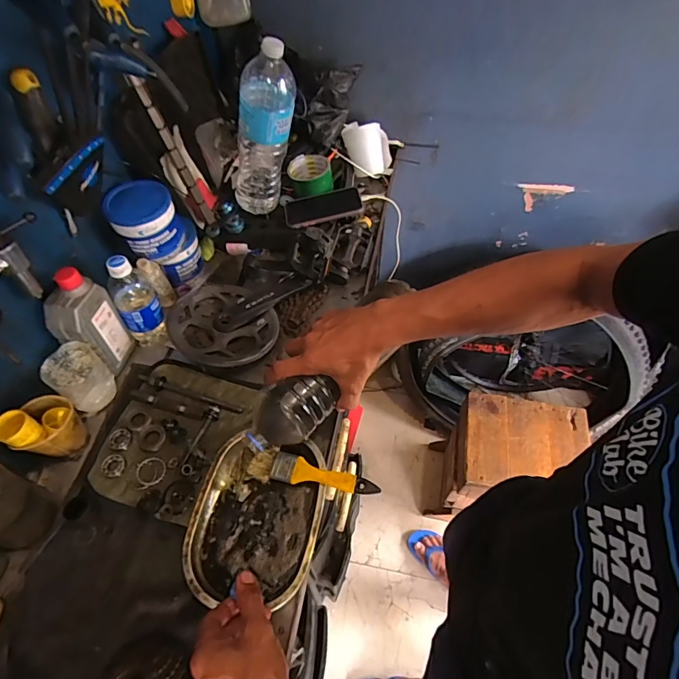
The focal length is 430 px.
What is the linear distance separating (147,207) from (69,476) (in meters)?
0.413

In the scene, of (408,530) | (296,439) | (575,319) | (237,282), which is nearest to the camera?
(575,319)

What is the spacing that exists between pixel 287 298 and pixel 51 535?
0.486 metres

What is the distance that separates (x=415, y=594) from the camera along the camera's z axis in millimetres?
1236

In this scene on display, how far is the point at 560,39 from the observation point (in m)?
0.864

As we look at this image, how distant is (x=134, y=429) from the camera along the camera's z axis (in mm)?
627

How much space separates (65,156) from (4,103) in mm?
102

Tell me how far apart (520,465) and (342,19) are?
1.119 metres

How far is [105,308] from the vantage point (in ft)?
2.113

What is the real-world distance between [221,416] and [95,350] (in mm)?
207

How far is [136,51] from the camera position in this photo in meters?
0.569

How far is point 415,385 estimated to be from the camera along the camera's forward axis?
141.2cm

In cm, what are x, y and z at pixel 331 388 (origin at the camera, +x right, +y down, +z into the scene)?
(-1.0, 6.1, 52.8)

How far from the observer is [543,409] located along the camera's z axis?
1122mm

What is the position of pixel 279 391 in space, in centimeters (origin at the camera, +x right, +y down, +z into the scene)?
(-7.4, 6.4, 53.0)

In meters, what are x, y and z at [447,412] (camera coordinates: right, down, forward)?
(0.380, 0.256, 1.505)

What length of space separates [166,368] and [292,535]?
0.340m

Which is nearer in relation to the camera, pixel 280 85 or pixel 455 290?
pixel 455 290

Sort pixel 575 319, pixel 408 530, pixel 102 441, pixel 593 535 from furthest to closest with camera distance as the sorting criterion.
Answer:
pixel 408 530 > pixel 102 441 > pixel 575 319 > pixel 593 535

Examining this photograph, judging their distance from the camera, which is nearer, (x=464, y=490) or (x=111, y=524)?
(x=111, y=524)

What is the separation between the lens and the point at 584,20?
83.8cm

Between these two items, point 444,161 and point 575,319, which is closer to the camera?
point 575,319

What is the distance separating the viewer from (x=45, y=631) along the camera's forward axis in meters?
0.487
